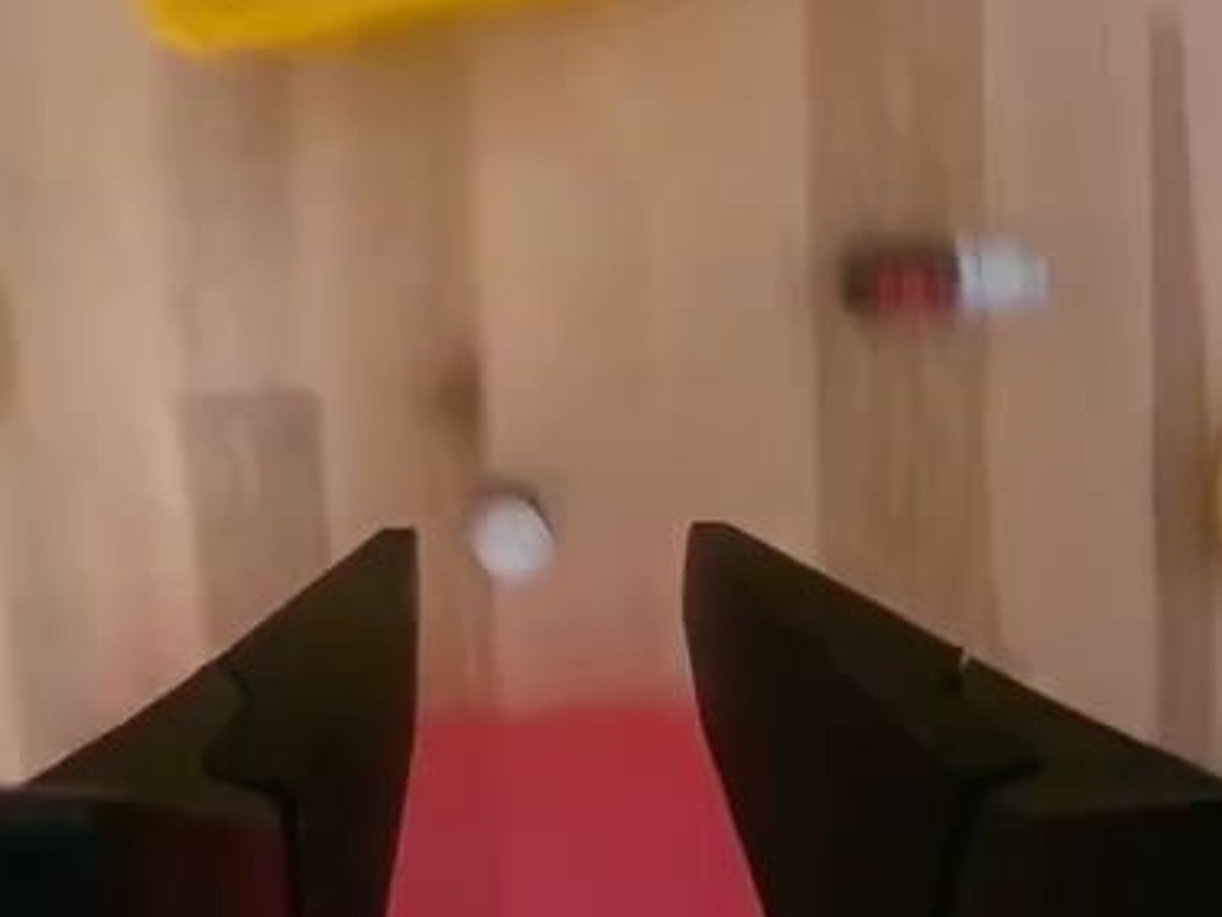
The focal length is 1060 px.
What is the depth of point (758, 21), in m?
0.278
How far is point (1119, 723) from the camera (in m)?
0.290
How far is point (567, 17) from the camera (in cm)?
27.8
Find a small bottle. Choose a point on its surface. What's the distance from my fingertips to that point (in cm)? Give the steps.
Where the fingertips would meet: pixel (565, 568), depth ≈ 11.0 cm
Small bottle: pixel (927, 278), depth ≈ 26.8 cm
Forward = object depth − fingertip depth = 26.8 − 11.0 = 15.8 cm
Right of the fingertips ≈ 10.7 cm
Down from the fingertips ≈ -4.6 cm
Straight-line distance = √(forward² + right² + down²) = √(15.8² + 10.7² + (-4.6)²) = 19.6 cm
